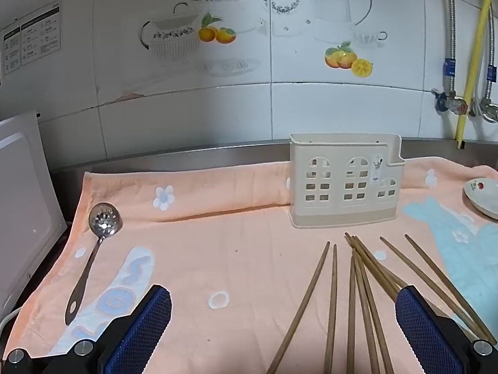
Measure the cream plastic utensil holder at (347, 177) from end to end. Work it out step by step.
Real size ≈ 15.3 cm
Endpoints: (347, 133), (347, 225)
Size in the image = 225 − 133 = 92 px
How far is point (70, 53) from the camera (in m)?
0.342
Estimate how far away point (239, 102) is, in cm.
46.5
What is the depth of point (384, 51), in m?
0.458
